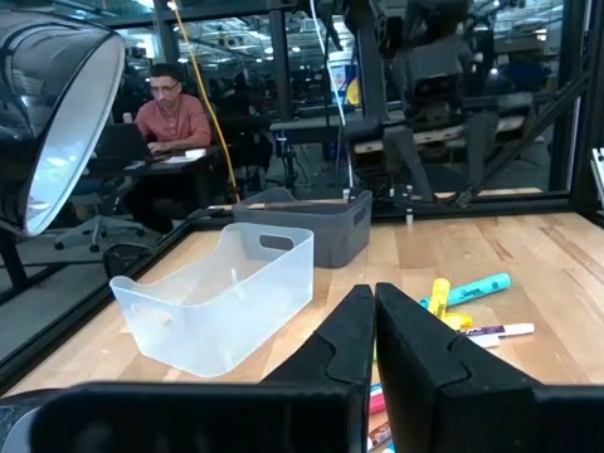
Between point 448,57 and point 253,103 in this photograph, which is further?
point 253,103

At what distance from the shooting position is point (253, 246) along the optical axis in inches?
21.84

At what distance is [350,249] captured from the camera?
1.948 feet

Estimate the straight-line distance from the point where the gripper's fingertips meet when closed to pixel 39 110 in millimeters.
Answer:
196

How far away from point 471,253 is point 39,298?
281.5cm

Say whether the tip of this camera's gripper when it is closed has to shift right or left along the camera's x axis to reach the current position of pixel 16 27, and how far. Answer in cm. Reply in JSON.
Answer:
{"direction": "left", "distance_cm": 16.4}

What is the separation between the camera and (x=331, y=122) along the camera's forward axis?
1258 mm

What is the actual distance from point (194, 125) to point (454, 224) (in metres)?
2.164

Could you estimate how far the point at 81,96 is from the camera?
0.277 metres

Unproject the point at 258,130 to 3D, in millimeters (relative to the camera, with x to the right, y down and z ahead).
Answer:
(-372, -839, 3613)

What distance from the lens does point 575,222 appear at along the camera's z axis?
653 mm

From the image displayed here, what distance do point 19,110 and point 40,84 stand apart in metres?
0.016

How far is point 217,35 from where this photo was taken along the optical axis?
3560 millimetres

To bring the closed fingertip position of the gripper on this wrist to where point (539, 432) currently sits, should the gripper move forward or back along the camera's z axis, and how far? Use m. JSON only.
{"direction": "back", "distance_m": 0.075}

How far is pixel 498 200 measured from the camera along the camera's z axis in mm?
746

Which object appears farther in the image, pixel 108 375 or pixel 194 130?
pixel 194 130

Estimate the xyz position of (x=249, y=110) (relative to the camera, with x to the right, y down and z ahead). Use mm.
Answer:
(-453, -1024, 3650)

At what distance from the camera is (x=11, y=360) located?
0.432 m

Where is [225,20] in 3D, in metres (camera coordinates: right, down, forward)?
(-0.639, -1.745, 3.523)

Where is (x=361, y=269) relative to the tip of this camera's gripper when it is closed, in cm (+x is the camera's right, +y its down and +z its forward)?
(6.7, 4.2, 46.9)

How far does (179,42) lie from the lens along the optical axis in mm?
3514

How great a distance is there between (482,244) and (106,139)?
6.861 feet

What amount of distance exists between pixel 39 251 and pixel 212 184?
1949 mm

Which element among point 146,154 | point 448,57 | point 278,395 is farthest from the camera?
point 146,154

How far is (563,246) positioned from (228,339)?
49.6cm

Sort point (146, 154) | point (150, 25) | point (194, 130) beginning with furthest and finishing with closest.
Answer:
point (150, 25) → point (194, 130) → point (146, 154)
